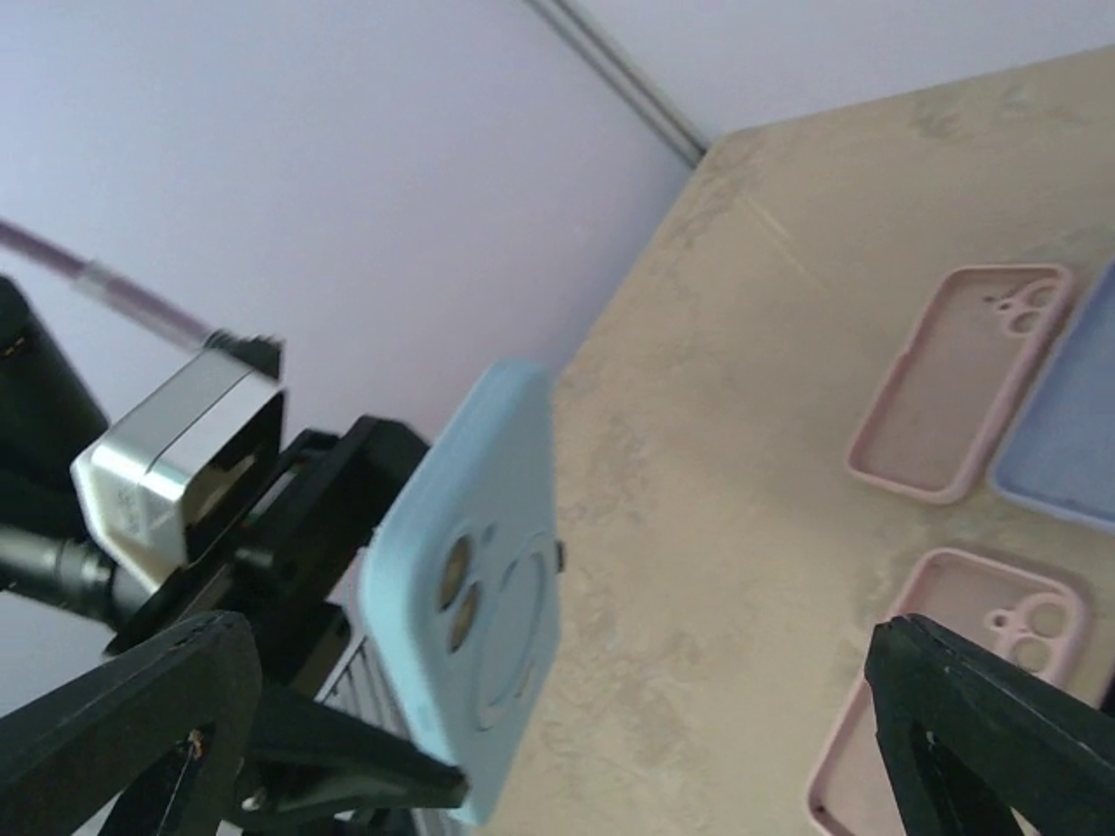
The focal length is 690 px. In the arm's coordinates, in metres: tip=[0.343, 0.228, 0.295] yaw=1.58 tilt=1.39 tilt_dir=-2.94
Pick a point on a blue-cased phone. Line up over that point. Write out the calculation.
Blue-cased phone: at (459, 575)
Going straight down, the gripper lands: below the image
Error right in the image ≈ -0.040 m
Error up in the image ≈ 0.036 m
Image right, in the arm's axes = (cos(yaw), sin(yaw)) = (cos(1.58), sin(1.58)) = (-0.009, 1.000)
Image up, in the arm's axes = (-sin(yaw), cos(yaw)) = (-1.000, -0.009)
Move = error right × image right + error up × image up = -0.040 × (-0.009, 1.000) + 0.036 × (-1.000, -0.009) = (-0.036, -0.040) m
New position = tip + move = (0.343, 0.228) + (-0.036, -0.040) = (0.307, 0.188) m
Length of the move = √((-0.036)² + (-0.040)²) = 0.054 m
Lined up already (within 0.02 m)? 0.054 ≥ 0.02, so no
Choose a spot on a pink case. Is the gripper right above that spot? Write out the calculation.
Pink case: at (950, 392)
Going straight down, the gripper lands: below the image
Error right in the image ≈ 0.038 m
Error up in the image ≈ 0.260 m
Image right, in the arm's axes = (cos(yaw), sin(yaw)) = (cos(1.58), sin(1.58)) = (-0.009, 1.000)
Image up, in the arm's axes = (-sin(yaw), cos(yaw)) = (-1.000, -0.009)
Move = error right × image right + error up × image up = 0.038 × (-0.009, 1.000) + 0.260 × (-1.000, -0.009) = (-0.260, 0.036) m
New position = tip + move = (0.343, 0.228) + (-0.260, 0.036) = (0.083, 0.264) m
Length of the move = √((-0.260)² + 0.036²) = 0.262 m
Lined up (within 0.02 m)? 0.262 ≥ 0.02, so no
